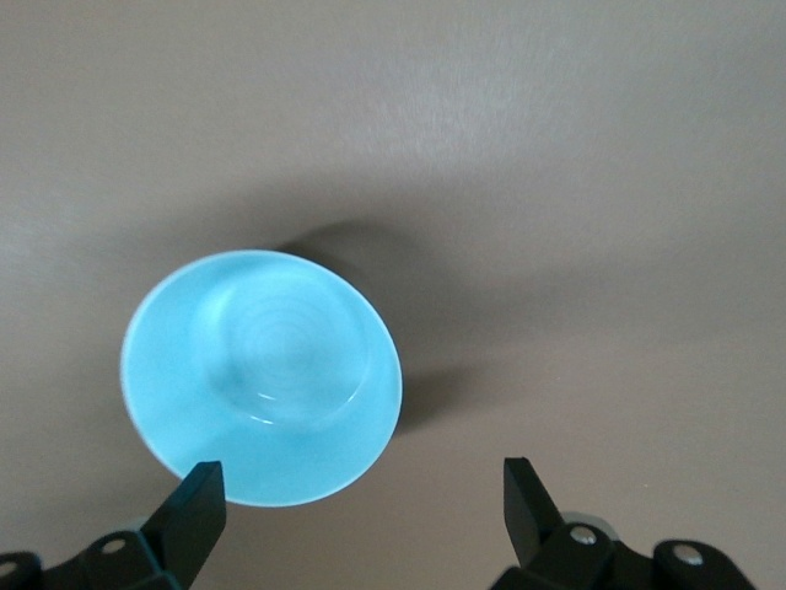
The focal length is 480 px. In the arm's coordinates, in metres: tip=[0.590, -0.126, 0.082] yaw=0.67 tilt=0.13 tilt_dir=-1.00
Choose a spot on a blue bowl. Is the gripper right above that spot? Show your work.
Blue bowl: at (259, 374)
Spot straight below the gripper: (375, 378)
Offset right in the image ≈ -0.062 m
Offset up in the image ≈ -0.003 m
Image right, in the arm's axes = (cos(yaw), sin(yaw)) = (cos(0.67), sin(0.67)) = (0.784, 0.621)
Image up, in the arm's axes = (-sin(yaw), cos(yaw)) = (-0.621, 0.784)
Move = offset right × image right + offset up × image up = -0.062 × (0.784, 0.621) + (-0.003) × (-0.621, 0.784) = (-0.047, -0.041) m
Goal = tip + move = (0.590, -0.126) + (-0.047, -0.041) = (0.543, -0.167) m
Distance to move = √((-0.047)² + (-0.041)²) = 0.062 m
Lined up (within 0.02 m)? 0.062 ≥ 0.02, so no
